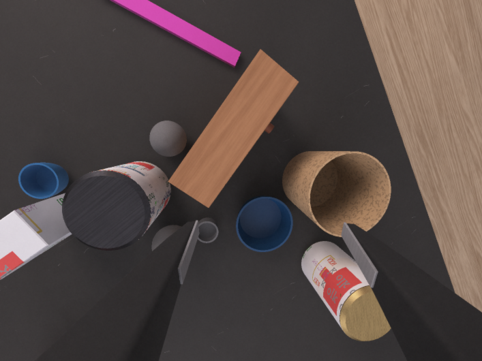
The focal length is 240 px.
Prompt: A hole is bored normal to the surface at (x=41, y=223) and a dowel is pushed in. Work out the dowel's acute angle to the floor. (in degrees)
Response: 0

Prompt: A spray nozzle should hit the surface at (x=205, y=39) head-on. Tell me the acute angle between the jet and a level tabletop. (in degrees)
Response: 90

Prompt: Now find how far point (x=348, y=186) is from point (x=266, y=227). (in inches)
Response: 5

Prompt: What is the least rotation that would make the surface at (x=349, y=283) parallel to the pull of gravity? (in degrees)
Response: 0

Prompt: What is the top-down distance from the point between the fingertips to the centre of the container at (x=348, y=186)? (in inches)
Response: 4

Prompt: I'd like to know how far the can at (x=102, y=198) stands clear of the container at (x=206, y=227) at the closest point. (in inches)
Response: 2

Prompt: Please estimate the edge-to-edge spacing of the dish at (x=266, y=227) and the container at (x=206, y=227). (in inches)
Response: 1

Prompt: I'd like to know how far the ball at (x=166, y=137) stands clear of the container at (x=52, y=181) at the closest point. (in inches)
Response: 4

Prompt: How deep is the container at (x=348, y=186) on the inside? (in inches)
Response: 4

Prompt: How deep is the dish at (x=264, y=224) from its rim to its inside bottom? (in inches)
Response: 1

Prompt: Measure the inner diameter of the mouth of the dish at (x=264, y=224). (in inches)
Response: 3

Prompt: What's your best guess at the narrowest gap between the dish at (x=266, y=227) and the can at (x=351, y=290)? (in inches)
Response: 2

